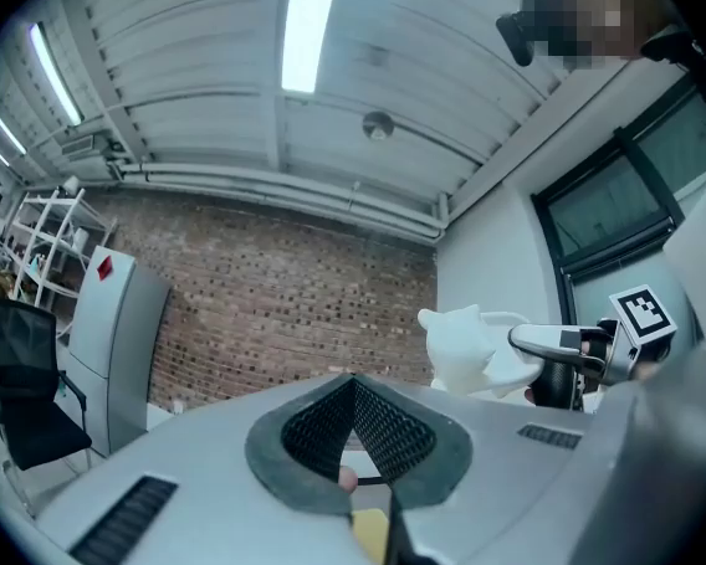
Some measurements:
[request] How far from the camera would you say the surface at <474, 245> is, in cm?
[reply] 151.5 centimeters
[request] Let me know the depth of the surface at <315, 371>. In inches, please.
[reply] 55.5 inches
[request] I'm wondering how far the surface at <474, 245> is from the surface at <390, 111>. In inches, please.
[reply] 51.0 inches
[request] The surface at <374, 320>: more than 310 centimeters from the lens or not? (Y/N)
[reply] N
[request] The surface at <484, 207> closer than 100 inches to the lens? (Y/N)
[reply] Y
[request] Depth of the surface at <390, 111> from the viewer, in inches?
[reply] 41.6 inches
